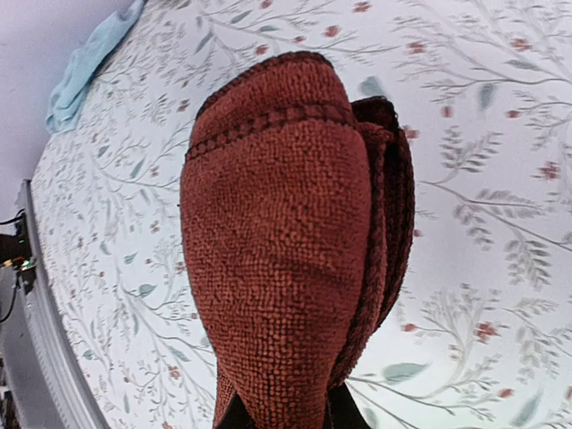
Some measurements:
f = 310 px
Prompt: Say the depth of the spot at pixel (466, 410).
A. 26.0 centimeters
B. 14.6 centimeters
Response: B

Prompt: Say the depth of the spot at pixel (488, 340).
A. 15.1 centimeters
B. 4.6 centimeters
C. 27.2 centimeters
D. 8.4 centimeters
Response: A

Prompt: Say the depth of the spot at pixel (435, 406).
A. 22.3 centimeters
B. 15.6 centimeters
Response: B

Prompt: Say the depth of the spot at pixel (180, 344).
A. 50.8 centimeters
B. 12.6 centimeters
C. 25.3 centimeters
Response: C

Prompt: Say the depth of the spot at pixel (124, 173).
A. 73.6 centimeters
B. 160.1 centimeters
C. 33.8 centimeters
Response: C

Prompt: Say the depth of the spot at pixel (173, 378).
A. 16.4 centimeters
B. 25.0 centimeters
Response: B

